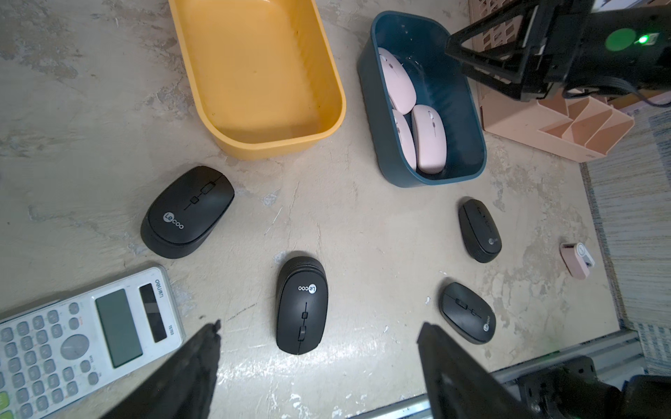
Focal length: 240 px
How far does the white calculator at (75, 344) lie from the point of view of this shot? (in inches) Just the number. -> 7.7
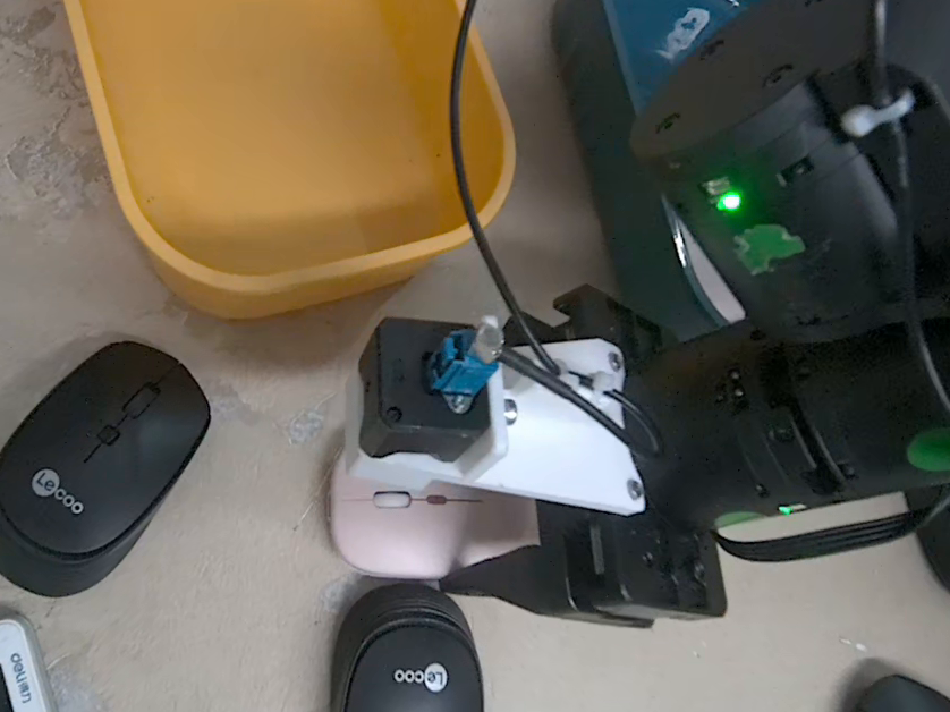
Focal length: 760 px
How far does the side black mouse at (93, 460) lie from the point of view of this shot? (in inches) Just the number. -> 11.1
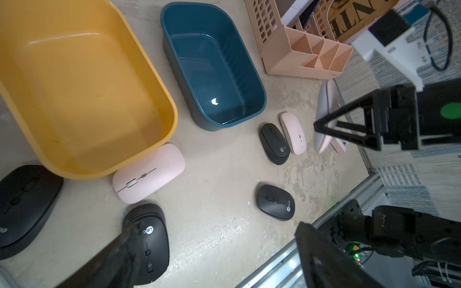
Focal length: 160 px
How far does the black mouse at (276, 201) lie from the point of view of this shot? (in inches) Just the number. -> 13.3
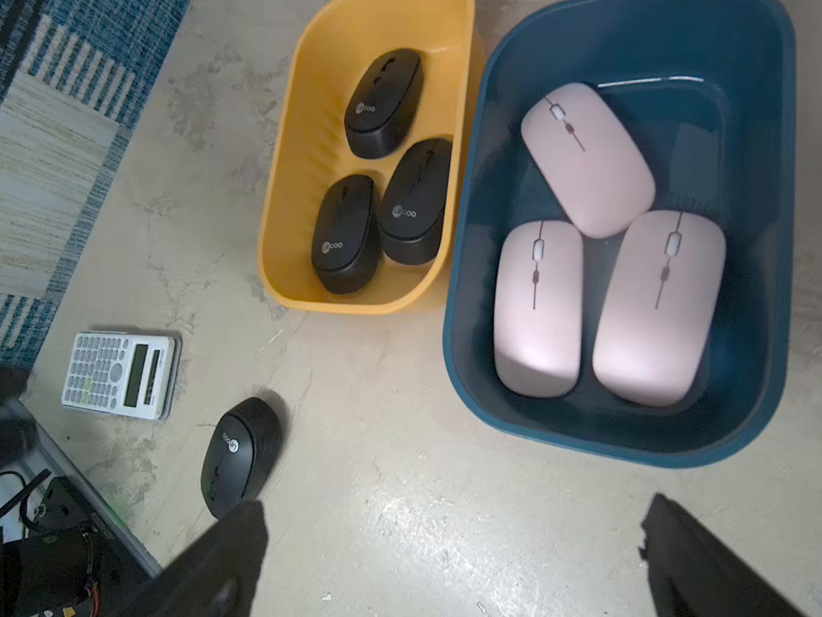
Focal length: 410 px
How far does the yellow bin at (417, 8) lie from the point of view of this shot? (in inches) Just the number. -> 13.1
